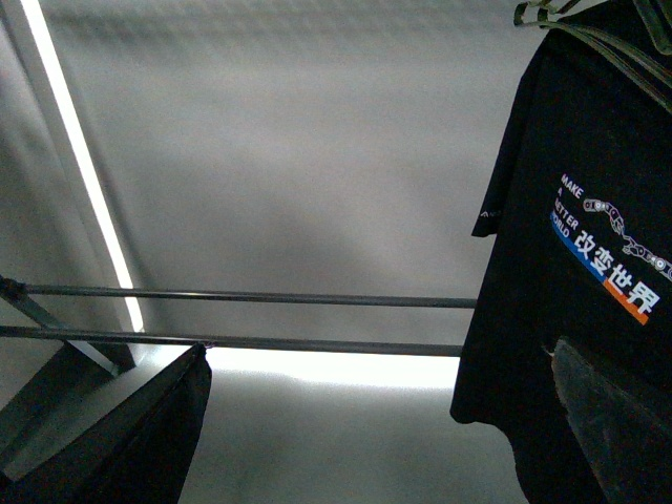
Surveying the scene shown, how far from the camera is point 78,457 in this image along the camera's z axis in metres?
0.064

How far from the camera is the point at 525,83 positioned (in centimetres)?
54.8

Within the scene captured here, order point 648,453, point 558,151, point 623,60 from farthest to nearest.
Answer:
1. point 558,151
2. point 623,60
3. point 648,453

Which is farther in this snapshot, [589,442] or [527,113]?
[527,113]

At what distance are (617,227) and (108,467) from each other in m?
0.507

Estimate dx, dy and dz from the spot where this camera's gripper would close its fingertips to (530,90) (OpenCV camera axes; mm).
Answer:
(250, -243, 451)

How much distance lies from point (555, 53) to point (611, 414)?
505mm

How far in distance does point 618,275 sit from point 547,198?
159 millimetres

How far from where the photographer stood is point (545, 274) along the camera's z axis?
1.927 feet

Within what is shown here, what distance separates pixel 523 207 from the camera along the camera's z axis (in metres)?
0.604

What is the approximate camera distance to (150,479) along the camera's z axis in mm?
79

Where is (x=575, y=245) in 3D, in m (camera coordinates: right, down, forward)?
(0.297, -0.015, 0.514)

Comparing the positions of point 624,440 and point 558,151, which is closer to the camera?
point 624,440

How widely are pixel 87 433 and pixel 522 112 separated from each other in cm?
63.3

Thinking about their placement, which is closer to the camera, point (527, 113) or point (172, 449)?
point (172, 449)

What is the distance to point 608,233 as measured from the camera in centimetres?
45.6

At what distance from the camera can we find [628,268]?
16.87 inches

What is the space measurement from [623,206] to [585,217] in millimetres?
62

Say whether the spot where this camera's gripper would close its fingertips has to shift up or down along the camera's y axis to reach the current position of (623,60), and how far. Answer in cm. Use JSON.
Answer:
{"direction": "up", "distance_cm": 18.1}

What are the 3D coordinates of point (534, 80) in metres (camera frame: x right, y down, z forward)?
(0.257, -0.229, 0.537)

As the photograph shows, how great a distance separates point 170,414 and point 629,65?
15.71 inches

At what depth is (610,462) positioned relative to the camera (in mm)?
81

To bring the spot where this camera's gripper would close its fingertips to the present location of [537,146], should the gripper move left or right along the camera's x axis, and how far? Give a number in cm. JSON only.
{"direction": "right", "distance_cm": 26.5}

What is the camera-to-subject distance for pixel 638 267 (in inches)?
16.29

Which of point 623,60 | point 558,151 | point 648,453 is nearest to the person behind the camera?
point 648,453

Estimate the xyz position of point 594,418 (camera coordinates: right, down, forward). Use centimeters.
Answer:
(5.3, 3.3, 8.5)

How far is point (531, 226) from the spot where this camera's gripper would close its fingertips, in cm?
57.5
